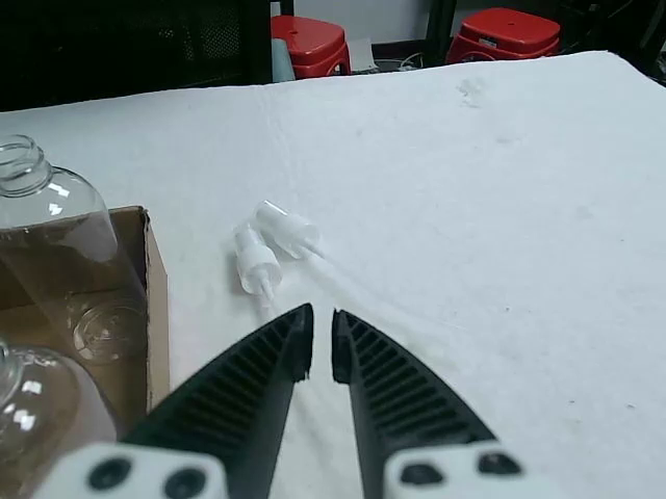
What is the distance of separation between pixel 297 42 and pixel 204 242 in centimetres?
114.3

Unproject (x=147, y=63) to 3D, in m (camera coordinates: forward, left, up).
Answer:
(0.505, 0.191, 0.191)

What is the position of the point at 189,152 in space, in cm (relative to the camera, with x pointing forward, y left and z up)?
(39.8, 11.5, 7.7)

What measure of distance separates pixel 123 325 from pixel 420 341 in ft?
0.526

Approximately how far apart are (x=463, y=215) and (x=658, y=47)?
4.837 ft

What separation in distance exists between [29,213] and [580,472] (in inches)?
10.27

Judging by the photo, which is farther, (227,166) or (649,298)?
(227,166)

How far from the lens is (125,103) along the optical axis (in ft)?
1.487

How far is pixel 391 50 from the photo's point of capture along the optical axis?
187.9 centimetres

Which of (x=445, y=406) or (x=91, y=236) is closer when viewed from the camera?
(x=445, y=406)

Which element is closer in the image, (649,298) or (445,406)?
(445,406)

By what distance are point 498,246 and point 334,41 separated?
1.161 m

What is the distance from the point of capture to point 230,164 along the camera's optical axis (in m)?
0.386

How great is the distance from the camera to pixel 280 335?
0.128 metres

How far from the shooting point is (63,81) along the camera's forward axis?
0.496m

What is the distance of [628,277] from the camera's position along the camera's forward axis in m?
0.301

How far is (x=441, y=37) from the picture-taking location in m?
1.676

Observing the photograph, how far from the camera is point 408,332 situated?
0.273 meters

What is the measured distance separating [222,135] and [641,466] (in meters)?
0.368

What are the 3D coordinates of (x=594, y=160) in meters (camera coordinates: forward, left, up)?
(0.386, -0.218, 0.068)

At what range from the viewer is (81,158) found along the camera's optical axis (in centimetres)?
39.3

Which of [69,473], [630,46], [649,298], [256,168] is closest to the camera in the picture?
[69,473]

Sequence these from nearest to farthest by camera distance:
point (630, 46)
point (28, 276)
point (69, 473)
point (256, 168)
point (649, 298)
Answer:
point (69, 473) → point (28, 276) → point (649, 298) → point (256, 168) → point (630, 46)
